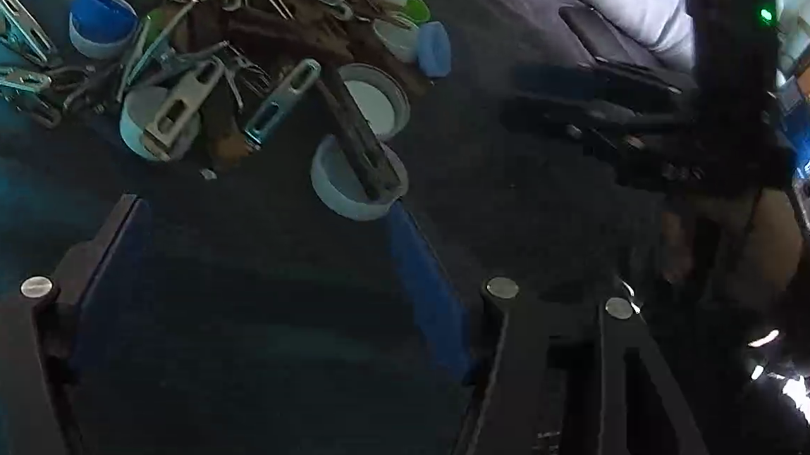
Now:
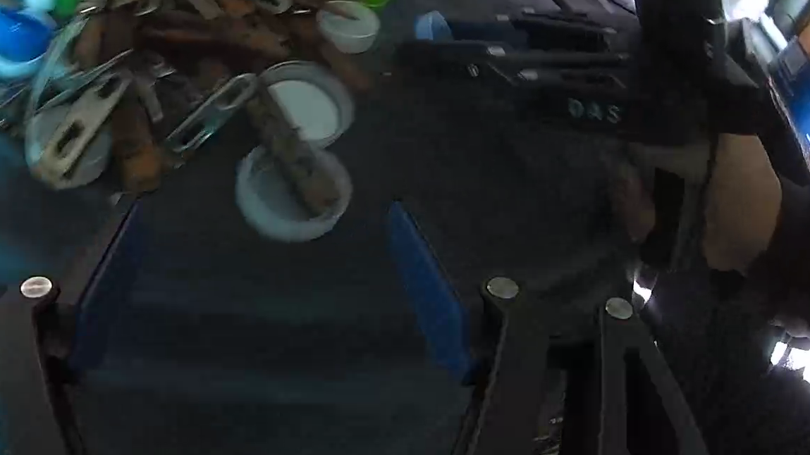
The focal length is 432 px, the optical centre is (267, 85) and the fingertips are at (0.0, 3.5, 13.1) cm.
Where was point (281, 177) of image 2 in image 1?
[349, 164]
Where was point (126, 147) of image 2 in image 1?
[220, 128]
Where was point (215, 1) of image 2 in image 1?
[286, 4]
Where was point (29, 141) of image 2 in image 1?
[123, 117]
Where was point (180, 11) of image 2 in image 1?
[258, 10]
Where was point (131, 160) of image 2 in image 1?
[223, 140]
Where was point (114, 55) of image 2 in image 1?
[211, 44]
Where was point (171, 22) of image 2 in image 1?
[253, 19]
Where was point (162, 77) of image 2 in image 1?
[244, 67]
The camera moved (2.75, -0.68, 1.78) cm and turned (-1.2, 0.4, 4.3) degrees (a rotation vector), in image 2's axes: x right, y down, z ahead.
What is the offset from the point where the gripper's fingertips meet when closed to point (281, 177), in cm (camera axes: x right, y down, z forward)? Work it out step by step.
Match in image 1: (349, 164)
Lens distortion: small
With the camera's turn undone = (349, 164) rotated by (1.2, -0.4, -4.3) degrees = (351, 148)
Shift in x = 351 - 281 = 70 px
Pixels from centre = 351 - 267 = 84 px
Depth = (focal length * move right - pixels from centre * move ahead) / shift = (432 * 2.75 - 84 * 1.78) / 70 = (1188 - 149.52) / 70 = 1038.48 / 70 = 14.8 cm
Right of the camera = (x - centre x) * depth / focal length = (281 - 267) * 14.8 / 432 = 0.5 cm
Down from the camera = (y - centre y) * depth / focal length = (177 - 85) * 14.8 / 432 = 3.2 cm
From the fingertips = (right, down, depth) - fingertips = (0.5, 3.2, 14.8) - (0.0, 3.5, 13.1) = (0.5, -0.3, 1.7) cm
Between the fingers? no
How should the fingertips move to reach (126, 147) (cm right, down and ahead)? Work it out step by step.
Match in image 1: (220, 128)
Lens distortion: small
With the camera's turn undone = (220, 128) rotated by (1.2, -0.4, -4.3) degrees = (220, 122)
Shift in x = 220 - 126 = 94 px
Pixels from centre = 220 - 267 = -47 px
Depth = (focal length * move right - pixels from centre * move ahead) / shift = (432 * 2.75 - (-47) * 1.78) / 94 = (1188 - (-83.66)) / 94 = 1271.66 / 94 = 13.5 cm
Right of the camera ≈ -4.6 cm
Down from the camera ≈ 2.0 cm
From the fingertips = (right, down, depth) - fingertips = (-4.6, 2.0, 13.5) - (0.0, 3.5, 13.1) = (-4.6, -1.5, 0.4) cm
Between the fingers? maybe
